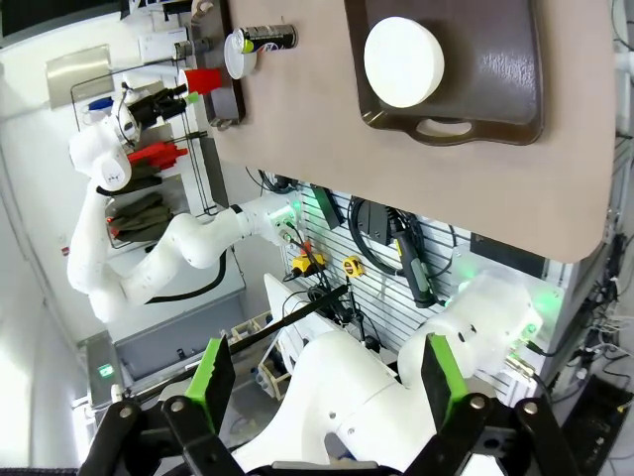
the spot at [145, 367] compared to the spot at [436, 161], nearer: The spot at [436, 161]
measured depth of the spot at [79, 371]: 407 centimeters
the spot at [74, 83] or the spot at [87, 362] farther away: The spot at [87, 362]
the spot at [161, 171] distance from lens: 405 centimeters
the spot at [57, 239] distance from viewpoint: 390 centimeters
